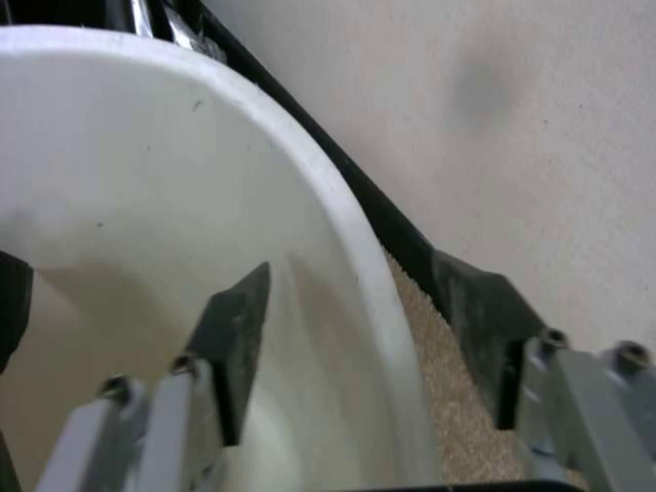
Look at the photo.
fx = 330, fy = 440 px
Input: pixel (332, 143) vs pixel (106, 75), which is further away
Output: pixel (332, 143)
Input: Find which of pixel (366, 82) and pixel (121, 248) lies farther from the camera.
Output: Pixel (366, 82) is the more distant one.
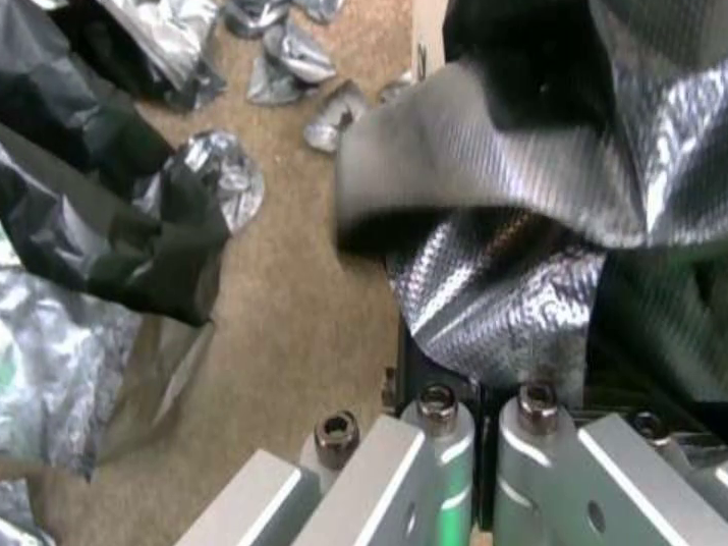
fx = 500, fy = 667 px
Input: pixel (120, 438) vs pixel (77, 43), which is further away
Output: pixel (77, 43)
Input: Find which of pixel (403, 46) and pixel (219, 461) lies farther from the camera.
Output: Pixel (403, 46) is the more distant one.
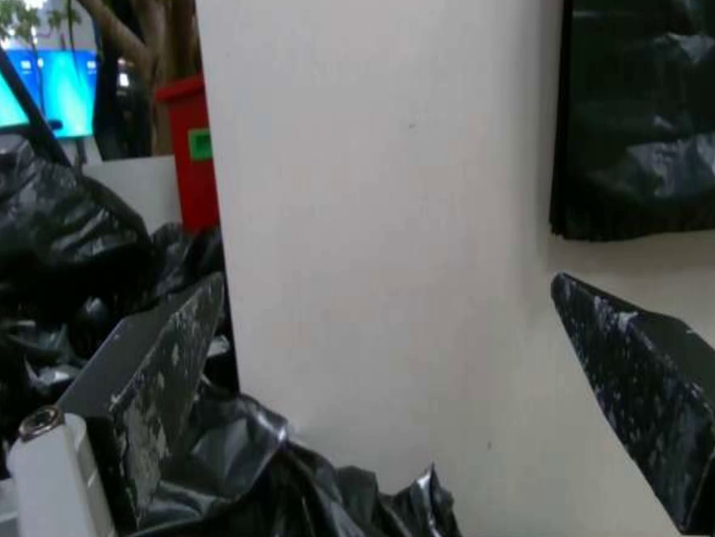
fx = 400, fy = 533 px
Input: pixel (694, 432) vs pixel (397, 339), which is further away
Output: pixel (397, 339)
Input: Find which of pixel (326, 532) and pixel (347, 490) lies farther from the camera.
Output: Pixel (347, 490) is the more distant one.
